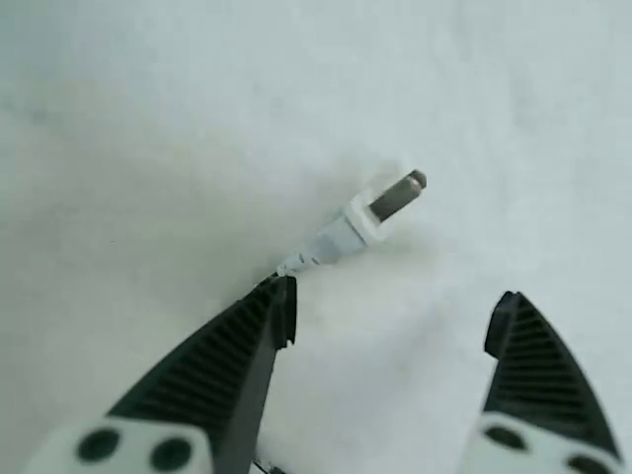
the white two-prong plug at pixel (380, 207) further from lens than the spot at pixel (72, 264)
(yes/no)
no

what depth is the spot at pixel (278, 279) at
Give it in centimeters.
approximately 13.0 centimeters

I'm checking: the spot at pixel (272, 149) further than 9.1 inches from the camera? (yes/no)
no

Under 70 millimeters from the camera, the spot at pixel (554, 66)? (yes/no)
no

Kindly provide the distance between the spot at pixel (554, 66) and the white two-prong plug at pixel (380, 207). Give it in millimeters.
approximately 67 millimeters

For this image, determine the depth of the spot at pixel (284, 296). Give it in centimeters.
approximately 12.3 centimeters

